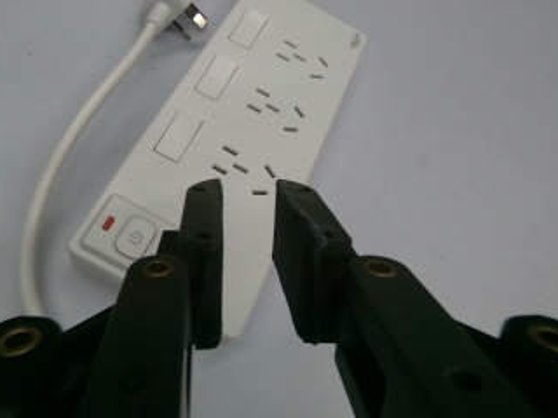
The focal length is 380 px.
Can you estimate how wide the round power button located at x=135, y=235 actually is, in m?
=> 0.013
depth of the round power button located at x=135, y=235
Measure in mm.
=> 168
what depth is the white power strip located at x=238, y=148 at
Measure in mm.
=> 198
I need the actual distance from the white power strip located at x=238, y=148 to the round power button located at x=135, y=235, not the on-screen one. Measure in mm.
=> 71
